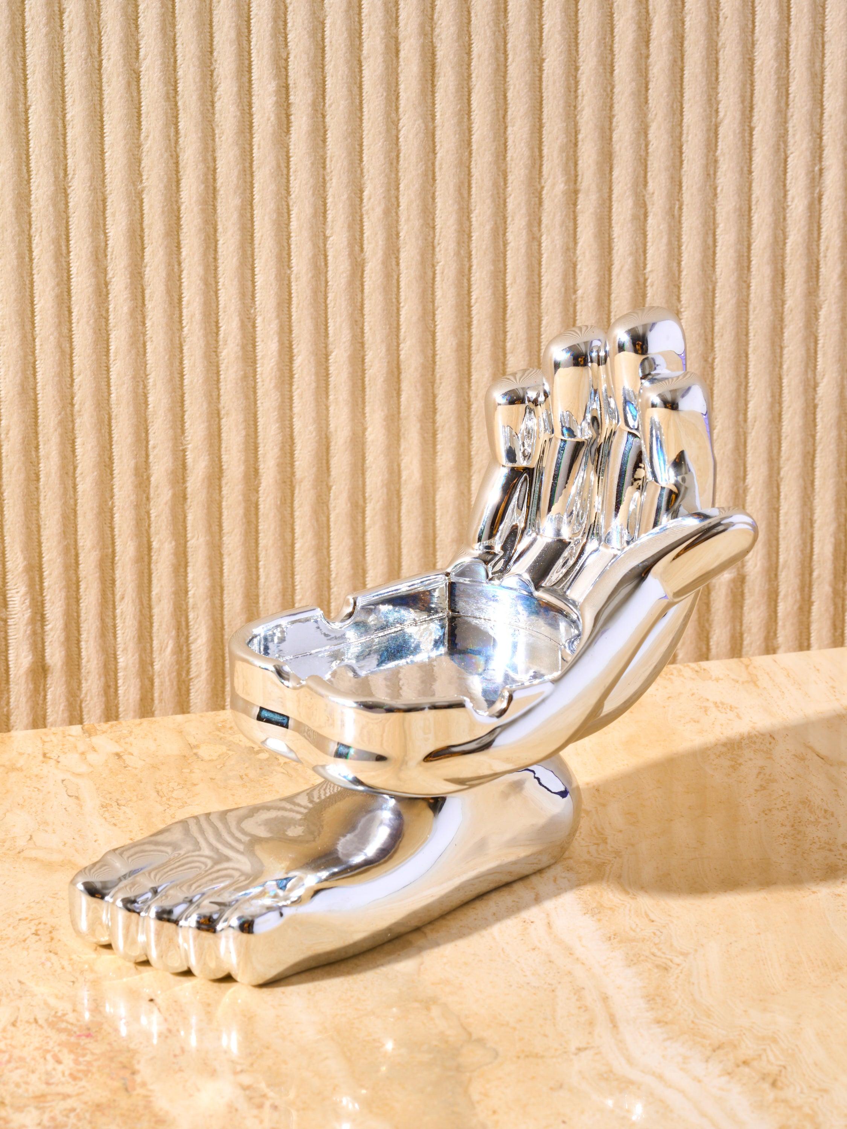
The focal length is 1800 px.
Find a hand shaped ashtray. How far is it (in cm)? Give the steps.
Position in the image: (448, 682)
Edge pixels: (177, 970), (703, 383)
Apparent size = √((703 − 177)² + (970 − 383)²) = 788 px
Physical size ≈ 20.6 cm
Depth = focal length × physical size / apparent size = 1800 × 20.6 / 788 = 47.1 cm
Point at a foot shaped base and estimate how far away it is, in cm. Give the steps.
Position in the image: (317, 874)
Edge pixels: (73, 924), (575, 815)
Apparent size = √((575 − 73)² + (924 − 815)²) = 514 px
Physical size ≈ 13.1 cm
Depth = focal length × physical size / apparent size = 1800 × 13.1 / 514 = 45.9 cm
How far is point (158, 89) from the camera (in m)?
0.623
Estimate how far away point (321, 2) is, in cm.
63.3
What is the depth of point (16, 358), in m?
0.632
